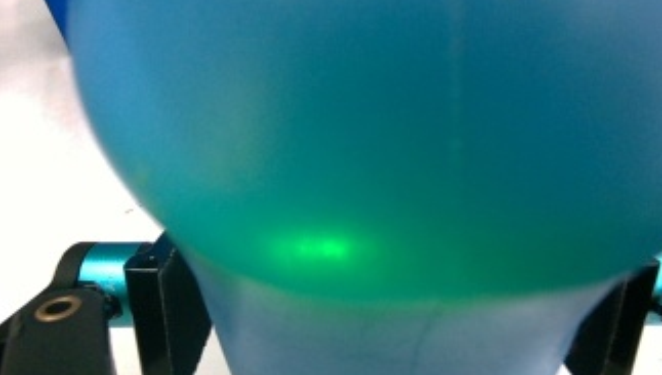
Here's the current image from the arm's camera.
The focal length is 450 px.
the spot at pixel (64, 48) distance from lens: 35.2 cm
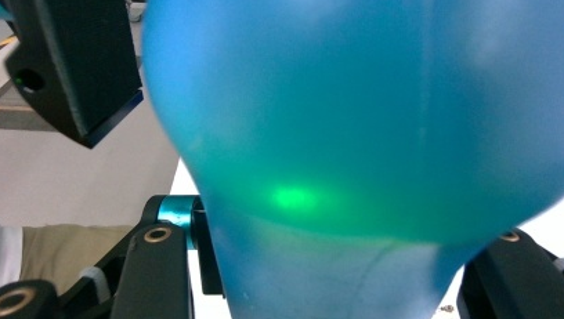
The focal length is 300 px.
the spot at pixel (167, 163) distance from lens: 113.3 cm
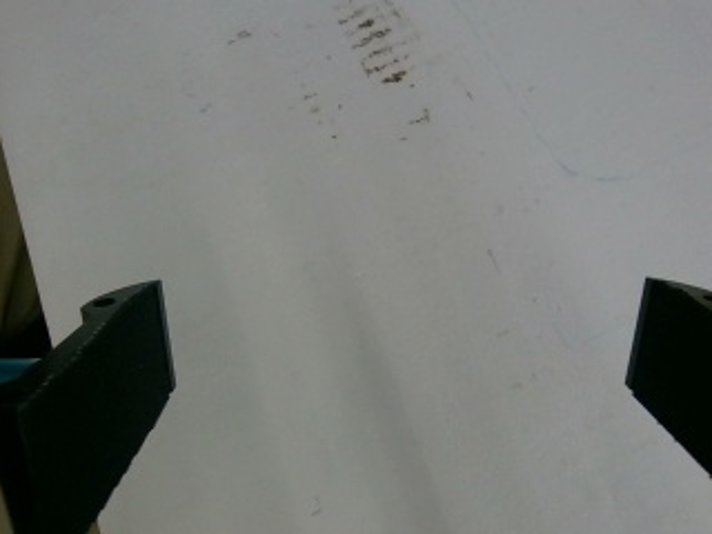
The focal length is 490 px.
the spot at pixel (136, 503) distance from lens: 22.9 cm
